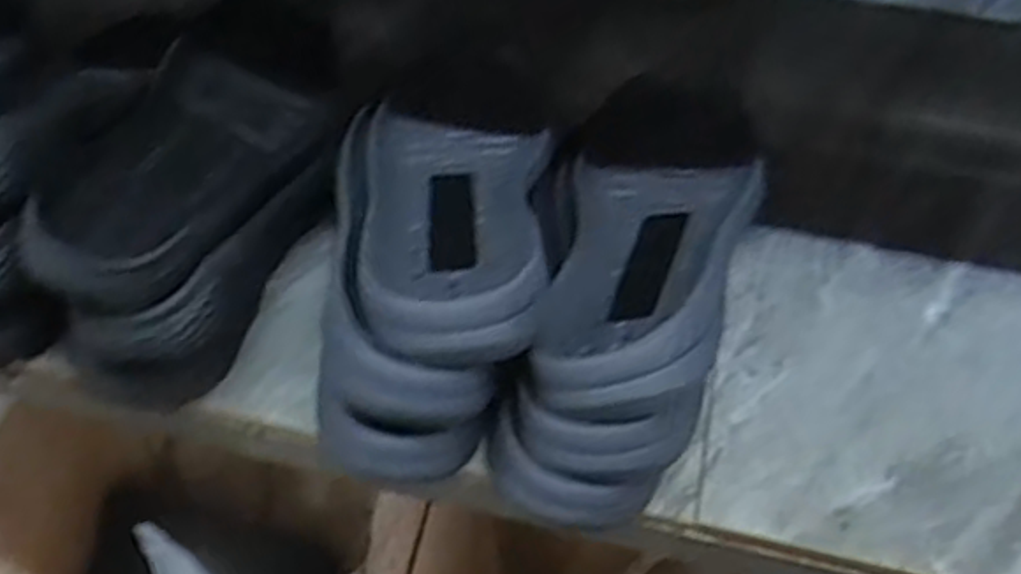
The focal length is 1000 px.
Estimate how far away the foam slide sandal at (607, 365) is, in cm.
55.0
